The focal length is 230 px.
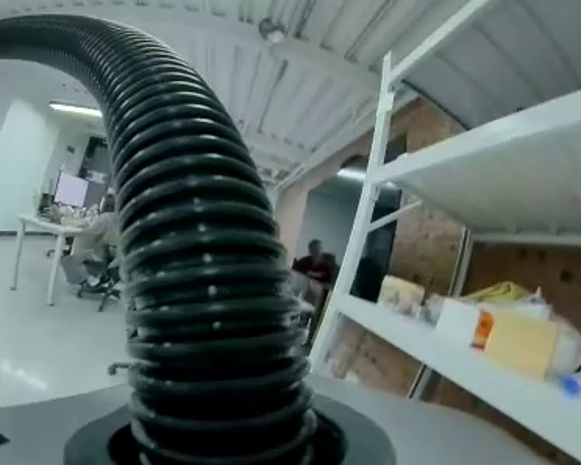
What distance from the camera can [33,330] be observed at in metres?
1.02

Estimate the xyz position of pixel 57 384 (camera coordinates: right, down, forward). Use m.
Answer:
(-1.281, 0.878, 0.767)

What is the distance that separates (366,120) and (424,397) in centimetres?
221.7

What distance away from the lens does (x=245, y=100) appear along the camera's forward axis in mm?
2994

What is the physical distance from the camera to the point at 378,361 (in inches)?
51.77

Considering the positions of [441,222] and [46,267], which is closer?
[441,222]

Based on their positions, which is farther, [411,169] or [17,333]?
[17,333]

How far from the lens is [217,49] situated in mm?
2081

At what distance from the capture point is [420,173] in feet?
2.12

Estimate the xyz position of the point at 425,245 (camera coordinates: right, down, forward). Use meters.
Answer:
(0.784, 0.067, 1.343)

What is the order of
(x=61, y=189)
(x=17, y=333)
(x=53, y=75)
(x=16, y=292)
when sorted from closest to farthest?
1. (x=17, y=333)
2. (x=16, y=292)
3. (x=61, y=189)
4. (x=53, y=75)

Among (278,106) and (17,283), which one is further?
(278,106)

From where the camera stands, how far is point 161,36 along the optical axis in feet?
6.14

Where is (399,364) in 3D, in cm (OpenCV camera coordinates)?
(62.0, 69.5, 117.9)

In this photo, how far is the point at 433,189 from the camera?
2.393 feet

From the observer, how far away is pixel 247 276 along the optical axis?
6.0 centimetres

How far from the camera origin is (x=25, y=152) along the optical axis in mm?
2470

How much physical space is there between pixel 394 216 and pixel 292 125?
3.00m

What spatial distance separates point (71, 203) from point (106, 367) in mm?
2048

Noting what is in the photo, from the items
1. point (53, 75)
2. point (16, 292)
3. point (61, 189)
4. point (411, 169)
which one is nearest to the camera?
point (411, 169)

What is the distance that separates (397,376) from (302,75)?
107.93 inches

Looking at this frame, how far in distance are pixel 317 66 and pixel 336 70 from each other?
16.8 centimetres

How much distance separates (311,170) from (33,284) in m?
4.13
